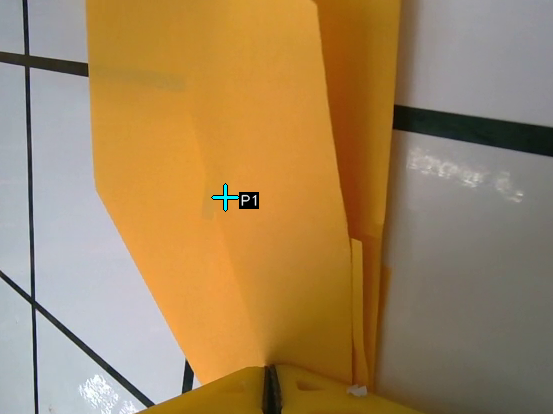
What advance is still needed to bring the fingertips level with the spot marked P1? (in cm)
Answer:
1.8
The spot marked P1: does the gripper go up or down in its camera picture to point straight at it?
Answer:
up
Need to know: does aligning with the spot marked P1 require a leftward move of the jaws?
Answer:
Yes.
